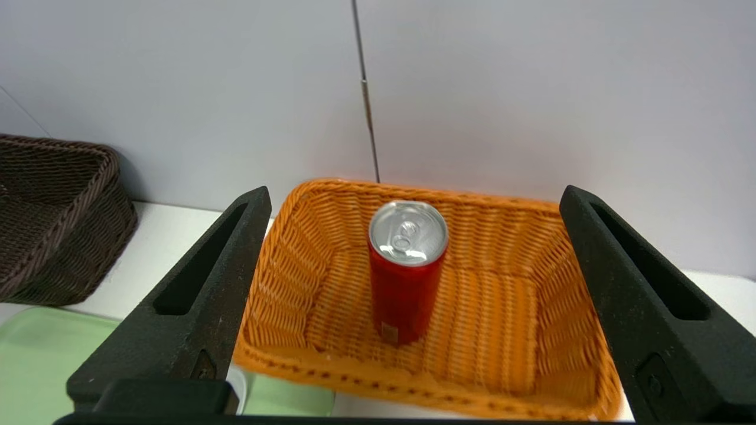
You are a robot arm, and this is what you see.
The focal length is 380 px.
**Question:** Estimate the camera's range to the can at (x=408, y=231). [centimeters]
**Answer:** ~26.7 centimeters

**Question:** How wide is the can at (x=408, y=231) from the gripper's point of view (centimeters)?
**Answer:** ~5.1 centimeters

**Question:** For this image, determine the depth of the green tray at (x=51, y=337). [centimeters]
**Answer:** ~41.0 centimeters

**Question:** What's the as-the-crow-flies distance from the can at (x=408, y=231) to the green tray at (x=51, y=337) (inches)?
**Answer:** ~16.5 inches

